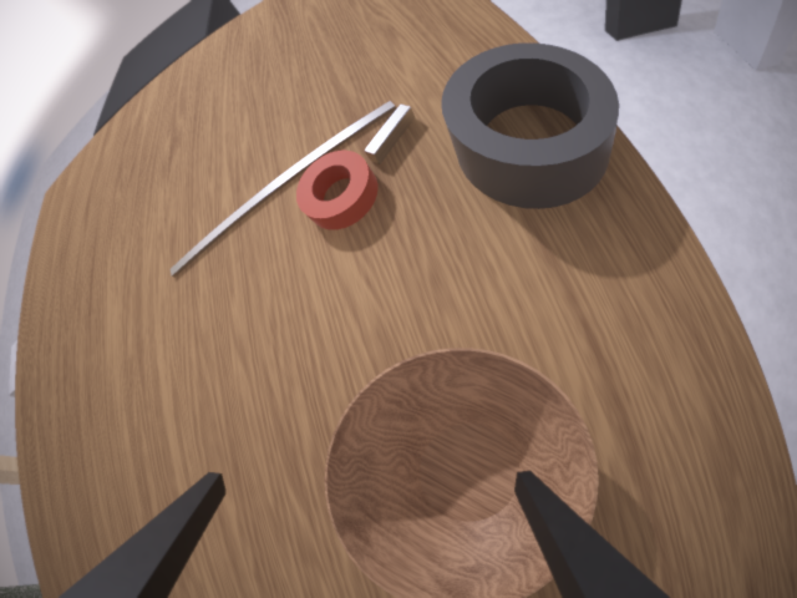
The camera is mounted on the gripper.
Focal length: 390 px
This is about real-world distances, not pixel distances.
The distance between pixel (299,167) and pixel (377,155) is 75 millimeters.
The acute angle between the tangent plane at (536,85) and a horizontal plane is 90 deg.
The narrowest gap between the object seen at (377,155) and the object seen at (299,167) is 13 millimeters.
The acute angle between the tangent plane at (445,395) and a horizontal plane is 50 deg.
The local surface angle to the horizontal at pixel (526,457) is 45 deg.
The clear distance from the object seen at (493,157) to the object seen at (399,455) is 103 millimeters.
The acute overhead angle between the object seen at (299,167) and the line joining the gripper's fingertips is 27 deg.
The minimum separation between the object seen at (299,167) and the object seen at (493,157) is 62 millimeters.
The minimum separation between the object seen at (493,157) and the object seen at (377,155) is 40 millimeters.
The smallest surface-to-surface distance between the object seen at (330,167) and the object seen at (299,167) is 19 millimeters.
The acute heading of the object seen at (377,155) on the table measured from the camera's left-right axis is 55 deg.
